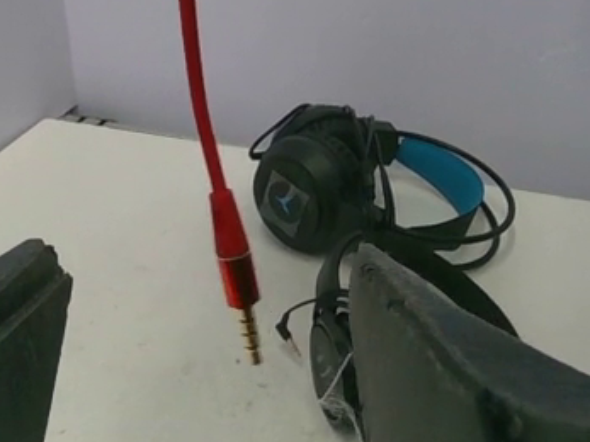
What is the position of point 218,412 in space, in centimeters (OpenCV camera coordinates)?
(-5.2, 12.7, 49.9)

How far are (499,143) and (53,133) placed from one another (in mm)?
498

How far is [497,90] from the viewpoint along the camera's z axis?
0.769 metres

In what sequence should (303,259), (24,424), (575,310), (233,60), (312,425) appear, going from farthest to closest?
(233,60) > (303,259) > (575,310) > (312,425) > (24,424)

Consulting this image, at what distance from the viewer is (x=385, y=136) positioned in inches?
28.01

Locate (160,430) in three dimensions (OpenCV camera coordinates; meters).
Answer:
(-0.089, 0.137, 0.484)

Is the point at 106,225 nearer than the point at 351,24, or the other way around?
the point at 106,225

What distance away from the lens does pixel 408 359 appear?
95mm

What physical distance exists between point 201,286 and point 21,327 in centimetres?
49.8

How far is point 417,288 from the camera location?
118 mm

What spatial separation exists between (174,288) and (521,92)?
0.409 metres

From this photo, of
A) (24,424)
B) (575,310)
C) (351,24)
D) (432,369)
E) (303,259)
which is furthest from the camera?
(351,24)

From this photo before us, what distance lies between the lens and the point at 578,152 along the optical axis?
0.780m

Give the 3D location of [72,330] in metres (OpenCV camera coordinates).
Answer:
(-0.172, 0.084, 0.558)

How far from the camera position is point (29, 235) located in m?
0.662

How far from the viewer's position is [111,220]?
0.688 meters

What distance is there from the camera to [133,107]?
90.8 centimetres

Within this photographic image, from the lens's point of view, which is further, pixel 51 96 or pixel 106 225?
pixel 51 96

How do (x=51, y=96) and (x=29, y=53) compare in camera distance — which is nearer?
(x=29, y=53)

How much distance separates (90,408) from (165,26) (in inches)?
19.26

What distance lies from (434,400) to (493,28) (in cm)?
71.1

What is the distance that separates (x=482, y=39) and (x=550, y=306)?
0.286 m

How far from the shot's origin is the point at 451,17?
29.24 inches
